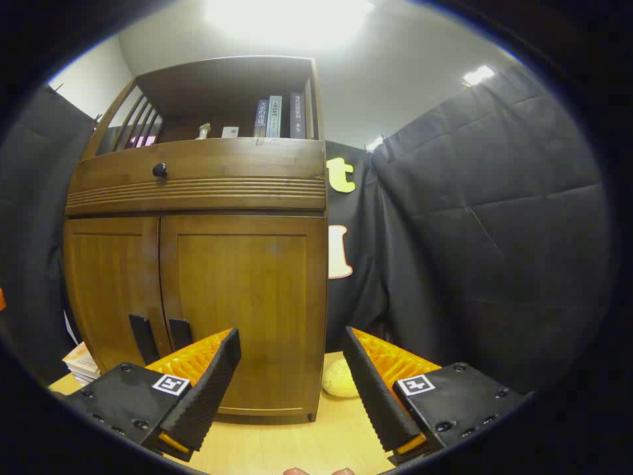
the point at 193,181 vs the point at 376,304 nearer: The point at 193,181.
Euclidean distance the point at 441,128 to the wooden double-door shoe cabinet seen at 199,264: 1007 mm.
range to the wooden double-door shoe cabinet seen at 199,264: 295 mm.
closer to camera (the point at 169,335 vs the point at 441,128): The point at 169,335.
